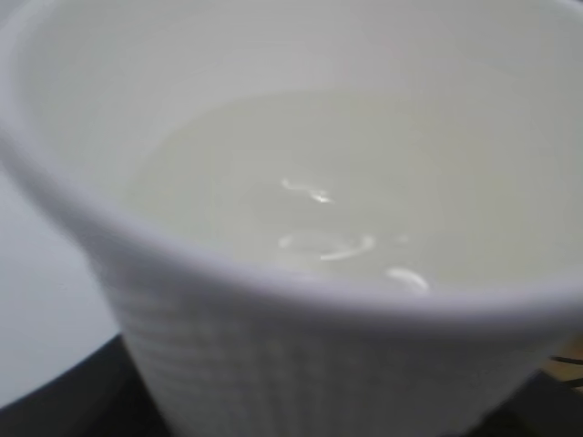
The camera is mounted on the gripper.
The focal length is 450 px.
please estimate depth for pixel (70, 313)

0.301 meters.

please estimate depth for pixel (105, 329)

0.292 meters.

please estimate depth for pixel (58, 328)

0.291 meters.

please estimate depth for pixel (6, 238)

0.359 meters.

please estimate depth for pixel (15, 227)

0.370 meters.

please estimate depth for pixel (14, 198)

0.402 meters.

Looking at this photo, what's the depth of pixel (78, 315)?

0.300 meters.

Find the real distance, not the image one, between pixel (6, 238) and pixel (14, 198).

0.058 meters.

